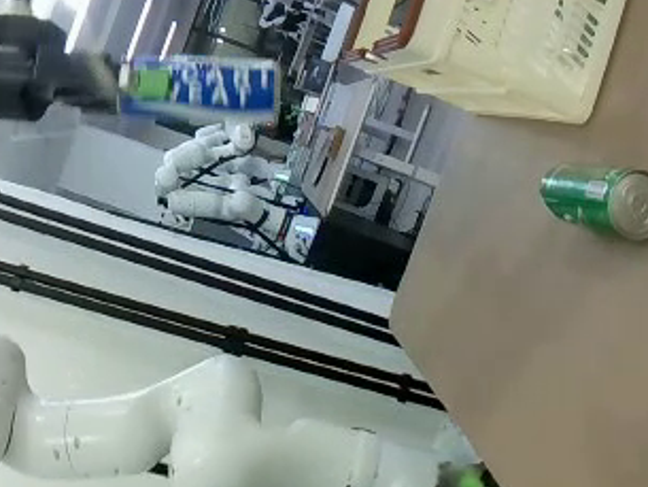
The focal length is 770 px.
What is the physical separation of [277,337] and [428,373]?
32.05 inches

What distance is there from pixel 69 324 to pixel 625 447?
4.717 feet

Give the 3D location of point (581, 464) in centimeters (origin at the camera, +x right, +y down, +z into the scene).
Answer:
(19.7, 16.3, 54.0)

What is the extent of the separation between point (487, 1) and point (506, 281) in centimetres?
28.7

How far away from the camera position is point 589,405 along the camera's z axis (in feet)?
1.836

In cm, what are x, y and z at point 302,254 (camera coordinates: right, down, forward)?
(-8.6, 4.3, 314.9)

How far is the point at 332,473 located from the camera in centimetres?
94.5

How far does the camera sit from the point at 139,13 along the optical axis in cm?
524.3

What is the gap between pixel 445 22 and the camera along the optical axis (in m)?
0.683

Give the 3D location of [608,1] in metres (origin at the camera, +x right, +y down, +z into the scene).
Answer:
(0.283, -0.239, 0.696)

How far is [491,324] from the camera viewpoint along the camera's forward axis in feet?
2.582

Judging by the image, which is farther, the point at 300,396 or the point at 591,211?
the point at 300,396

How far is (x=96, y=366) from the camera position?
1719 mm

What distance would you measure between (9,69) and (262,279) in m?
1.105

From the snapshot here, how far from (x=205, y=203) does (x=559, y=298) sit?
281.1 centimetres

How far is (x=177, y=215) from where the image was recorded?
3.404m

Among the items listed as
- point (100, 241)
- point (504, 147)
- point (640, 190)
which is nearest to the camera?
point (640, 190)

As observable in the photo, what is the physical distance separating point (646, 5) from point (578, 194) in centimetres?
22.6

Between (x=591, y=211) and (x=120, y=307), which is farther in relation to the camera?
(x=120, y=307)

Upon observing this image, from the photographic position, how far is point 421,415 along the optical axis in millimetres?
1755

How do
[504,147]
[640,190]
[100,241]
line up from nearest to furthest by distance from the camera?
[640,190], [504,147], [100,241]

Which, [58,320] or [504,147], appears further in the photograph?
[58,320]

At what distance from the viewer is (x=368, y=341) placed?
5.702ft
